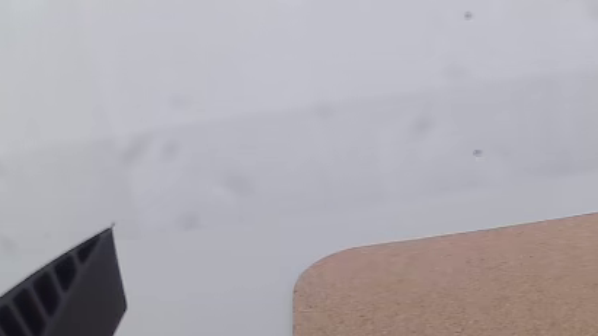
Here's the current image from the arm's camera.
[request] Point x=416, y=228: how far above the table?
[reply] Roughly 0.0 cm
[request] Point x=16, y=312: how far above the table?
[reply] Roughly 22.9 cm
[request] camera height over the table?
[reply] Roughly 29.3 cm
